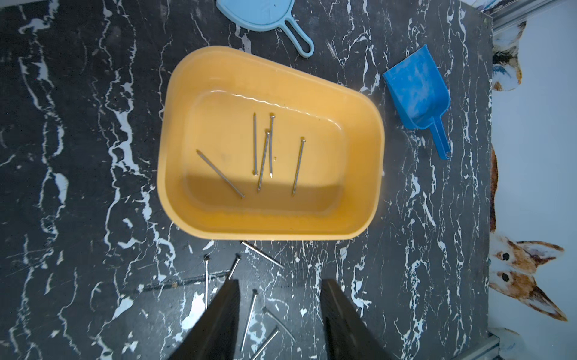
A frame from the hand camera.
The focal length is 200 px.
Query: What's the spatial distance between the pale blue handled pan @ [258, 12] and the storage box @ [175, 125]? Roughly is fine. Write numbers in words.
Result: one hundred seventy-five millimetres
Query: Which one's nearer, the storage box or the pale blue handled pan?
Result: the storage box
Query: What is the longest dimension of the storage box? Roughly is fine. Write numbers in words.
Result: two hundred forty-two millimetres
